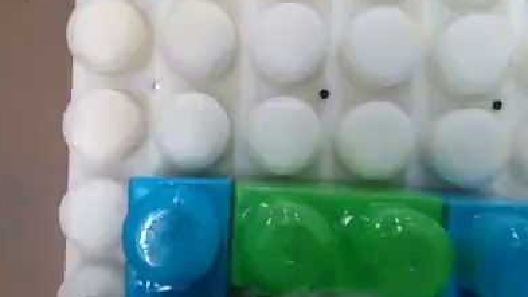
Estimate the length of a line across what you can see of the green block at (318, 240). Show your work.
Physical size ≈ 6.0 cm
Opposite edges: (231, 233), (453, 253)
Apparent size = √((453 - 231)² + (253 - 233)²) = 223 px
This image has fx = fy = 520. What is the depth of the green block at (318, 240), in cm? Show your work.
Depth = focal length × physical size / apparent size = 520 × 6.0 / 223 = 14.0 cm
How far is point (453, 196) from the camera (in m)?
0.165
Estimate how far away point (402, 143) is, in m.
0.174
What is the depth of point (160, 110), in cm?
18.1
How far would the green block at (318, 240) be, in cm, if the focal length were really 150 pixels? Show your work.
Depth = focal length × physical size / apparent size = 150 × 6.0 / 223 = 4.0 cm
